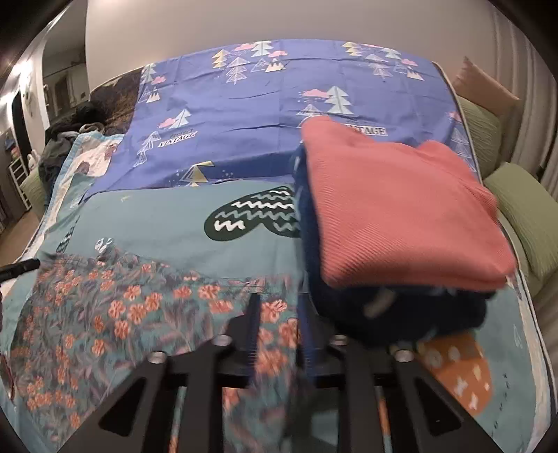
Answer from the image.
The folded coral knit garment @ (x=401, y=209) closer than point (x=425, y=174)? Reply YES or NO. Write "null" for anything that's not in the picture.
YES
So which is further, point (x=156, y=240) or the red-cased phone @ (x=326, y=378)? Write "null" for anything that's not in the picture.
null
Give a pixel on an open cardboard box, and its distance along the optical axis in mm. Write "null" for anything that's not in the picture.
null
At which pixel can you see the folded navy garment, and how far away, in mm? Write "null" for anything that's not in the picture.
(x=401, y=313), 142 mm
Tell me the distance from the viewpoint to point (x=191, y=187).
Approximately 376 mm
